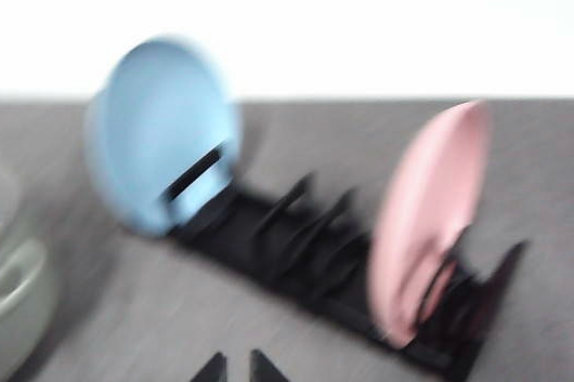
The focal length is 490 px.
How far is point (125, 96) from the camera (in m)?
0.51
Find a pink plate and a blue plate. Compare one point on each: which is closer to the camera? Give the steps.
Pink plate: at (433, 193), depth: about 44.8 cm
Blue plate: at (164, 110), depth: about 55.5 cm
Compare the depths: 44.8 < 55.5
Answer: pink plate
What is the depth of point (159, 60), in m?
0.53
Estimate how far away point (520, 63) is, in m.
0.70
